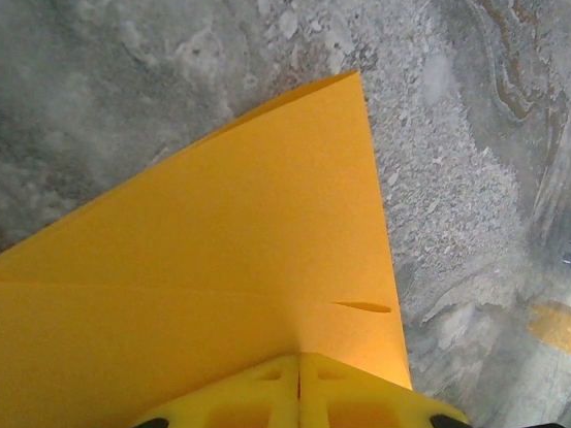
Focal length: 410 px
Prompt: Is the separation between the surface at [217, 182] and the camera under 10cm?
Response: Yes

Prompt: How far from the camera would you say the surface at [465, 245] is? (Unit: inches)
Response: About 5.3in from the camera.

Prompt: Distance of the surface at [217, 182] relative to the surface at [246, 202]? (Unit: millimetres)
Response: Looks like 7mm.

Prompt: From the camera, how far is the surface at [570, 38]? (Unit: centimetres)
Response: 14.6cm, roughly.

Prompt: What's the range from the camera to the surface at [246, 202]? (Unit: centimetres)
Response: About 7.1cm.

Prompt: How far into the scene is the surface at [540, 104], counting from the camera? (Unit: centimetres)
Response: The surface at [540, 104] sits about 14.4cm away.

